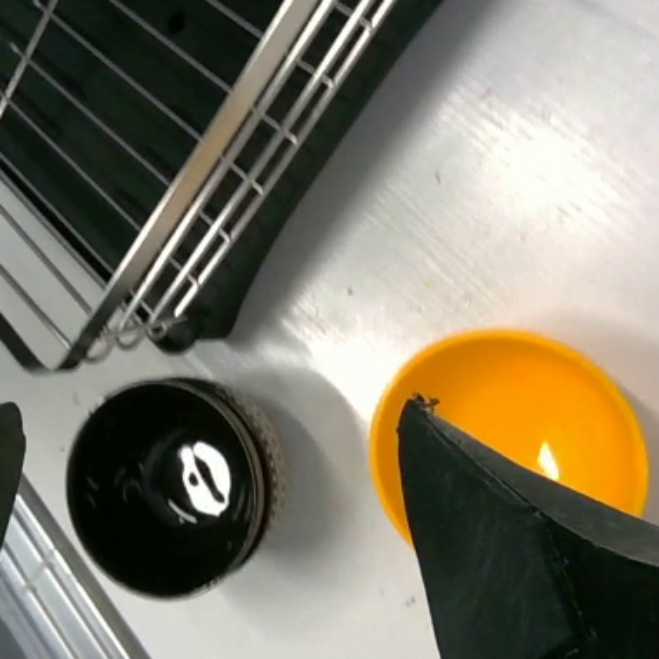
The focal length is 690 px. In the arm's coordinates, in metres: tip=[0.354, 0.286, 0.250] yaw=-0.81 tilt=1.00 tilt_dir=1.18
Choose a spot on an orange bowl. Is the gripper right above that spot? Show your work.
Orange bowl: pixel (524, 393)
Spot straight below the gripper: (450, 378)
Offset right in the image ≈ 0.028 m
Offset up in the image ≈ -0.006 m
Image right, in the arm's axes = (cos(yaw), sin(yaw)) = (cos(-0.81), sin(-0.81)) = (0.689, -0.724)
Image up, in the arm's axes = (-sin(yaw), cos(yaw)) = (0.724, 0.689)
Move = offset right · image right + offset up · image up = 0.028 · (0.689, -0.724) + (-0.006) · (0.724, 0.689) = (0.015, -0.024) m
Goal = tip + move = (0.354, 0.286) + (0.015, -0.024) = (0.369, 0.262) m
Length of the move = √(0.015² + (-0.024)²) = 0.028 m
Lined up (within 0.02 m)? 0.028 ≥ 0.02, so no
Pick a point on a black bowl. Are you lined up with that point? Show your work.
Black bowl: pixel (173, 470)
Spot straight below the gripper: (450, 378)
Offset right in the image ≈ -0.164 m
Offset up in the image ≈ -0.059 m
Image right, in the arm's axes = (cos(yaw), sin(yaw)) = (cos(-0.81), sin(-0.81)) = (0.689, -0.724)
Image up, in the arm's axes = (-sin(yaw), cos(yaw)) = (0.724, 0.689)
Move = offset right · image right + offset up · image up = -0.164 · (0.689, -0.724) + (-0.059) · (0.724, 0.689) = (-0.156, 0.078) m
Goal = tip + move = (0.354, 0.286) + (-0.156, 0.078) = (0.198, 0.364) m
Length of the move = √((-0.156)² + 0.078²) = 0.174 m
Lined up (within 0.02 m)? 0.174 ≥ 0.02, so no
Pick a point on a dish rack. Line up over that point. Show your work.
Dish rack: pixel (153, 80)
Spot straight below the gripper: (450, 378)
Offset right in the image ≈ -0.181 m
Offset up in the image ≈ 0.177 m
Image right, in the arm's axes = (cos(yaw), sin(yaw)) = (cos(-0.81), sin(-0.81)) = (0.689, -0.724)
Image up, in the arm's axes = (-sin(yaw), cos(yaw)) = (0.724, 0.689)
Move = offset right · image right + offset up · image up = -0.181 · (0.689, -0.724) + 0.177 · (0.724, 0.689) = (0.003, 0.253) m
Goal = tip + move = (0.354, 0.286) + (0.003, 0.253) = (0.357, 0.539) m
Length of the move = √(0.003² + 0.253²) = 0.253 m
Already lined up (within 0.02 m)? 0.253 ≥ 0.02, so no
